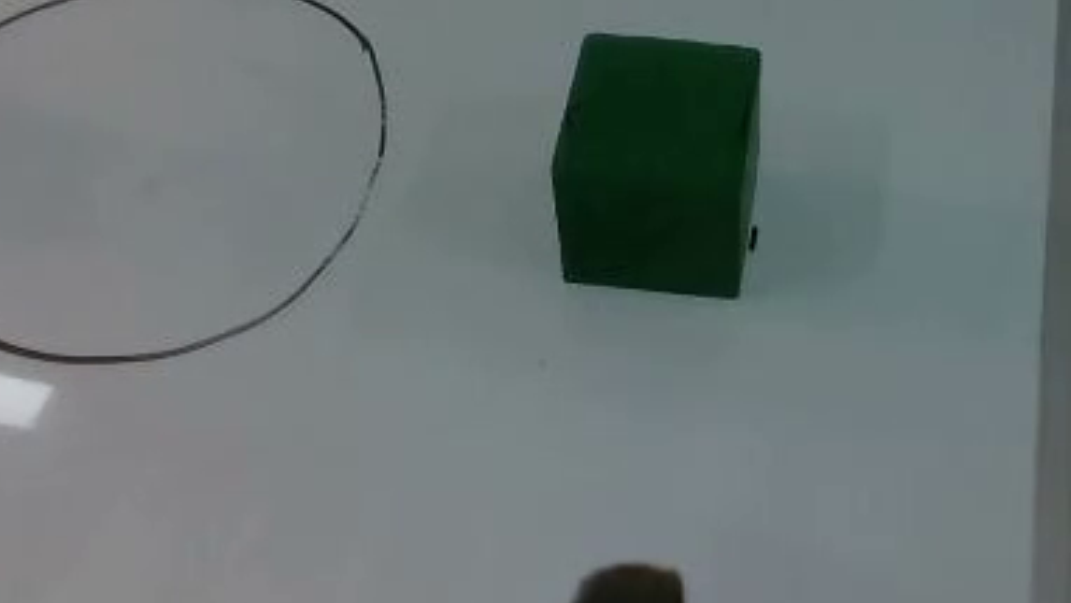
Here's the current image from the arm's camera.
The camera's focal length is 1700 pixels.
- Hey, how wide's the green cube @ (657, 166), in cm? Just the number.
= 5.1
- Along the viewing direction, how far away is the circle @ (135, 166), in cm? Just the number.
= 49.7
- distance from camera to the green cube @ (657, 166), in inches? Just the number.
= 17.0
